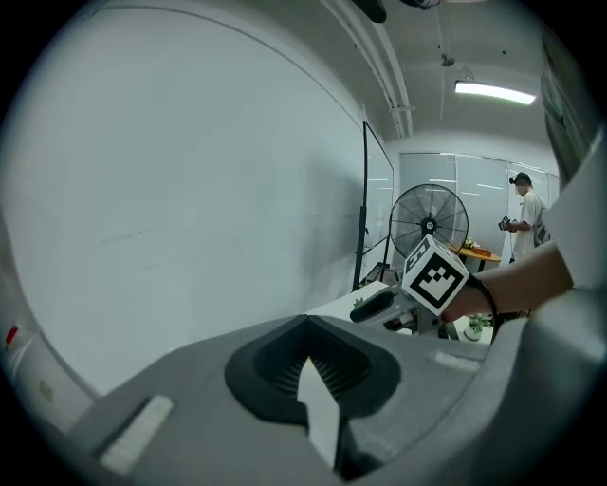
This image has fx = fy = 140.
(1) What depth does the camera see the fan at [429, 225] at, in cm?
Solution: 106.3
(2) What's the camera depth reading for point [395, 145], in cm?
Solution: 213.9
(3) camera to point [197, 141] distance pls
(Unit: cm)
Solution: 37.5
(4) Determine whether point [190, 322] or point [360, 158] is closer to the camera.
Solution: point [190, 322]
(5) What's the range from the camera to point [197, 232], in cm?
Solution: 44.7
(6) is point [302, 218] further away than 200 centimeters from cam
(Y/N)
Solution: N
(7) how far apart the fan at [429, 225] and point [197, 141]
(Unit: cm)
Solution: 167.8
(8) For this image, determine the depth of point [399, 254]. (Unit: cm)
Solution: 255.9
